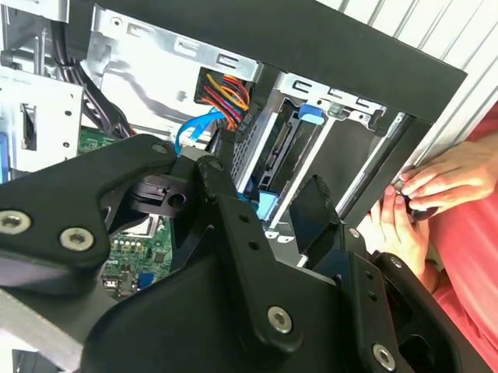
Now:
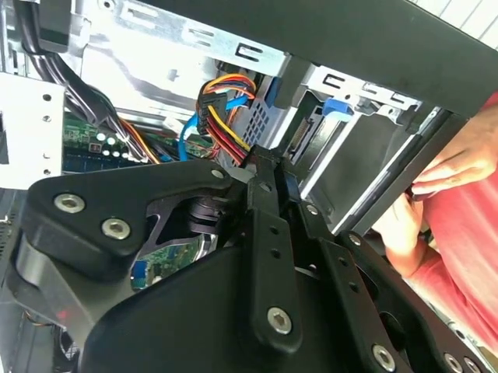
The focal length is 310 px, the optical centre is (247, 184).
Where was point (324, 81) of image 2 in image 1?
[294, 87]
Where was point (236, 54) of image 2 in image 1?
[217, 62]
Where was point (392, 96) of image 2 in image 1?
[357, 101]
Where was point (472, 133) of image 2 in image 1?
[468, 153]
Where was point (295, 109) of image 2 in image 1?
[276, 114]
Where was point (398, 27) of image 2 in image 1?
[350, 41]
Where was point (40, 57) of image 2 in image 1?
[67, 68]
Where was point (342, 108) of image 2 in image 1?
[316, 112]
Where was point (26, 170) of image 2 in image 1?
[49, 155]
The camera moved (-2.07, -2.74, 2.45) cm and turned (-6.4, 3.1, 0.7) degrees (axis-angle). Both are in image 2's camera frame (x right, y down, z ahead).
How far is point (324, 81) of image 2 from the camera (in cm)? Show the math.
In image 1: (294, 87)
Lens distortion: small
Corrected for the turn = (294, 87) rotated by (6.4, -3.1, -0.7) degrees = (277, 48)
Shift in x = 277 - 324 = -47 px
Pixels from centre = 277 - 247 = 30 px
Depth = (focal length · move right - pixels from centre · move ahead) / shift = (310 · (-2.07) - 30 · 2.45) / (-47) = (-641.7 - 73.5) / (-47) = -715.2 / (-47) = 15.2 cm
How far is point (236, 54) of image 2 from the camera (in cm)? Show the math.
In image 1: (217, 62)
Lens distortion: small
Corrected for the turn = (217, 62) rotated by (6.4, -3.1, -0.7) degrees = (196, 19)
Shift in x = 196 - 236 = -40 px
Pixels from centre = 196 - 247 = -51 px
Depth = (focal length · move right - pixels from centre · move ahead) / shift = (310 · (-2.07) - (-51) · 2.45) / (-40) = (-641.7 - (-124.95)) / (-40) = -516.75 / (-40) = 12.9 cm
